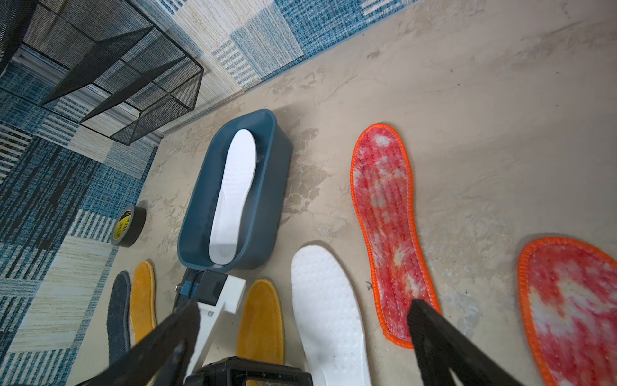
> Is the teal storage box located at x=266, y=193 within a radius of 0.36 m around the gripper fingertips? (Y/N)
Y
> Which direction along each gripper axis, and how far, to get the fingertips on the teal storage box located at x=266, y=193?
left: 0.057 m, down: 0.055 m, forward: 0.216 m
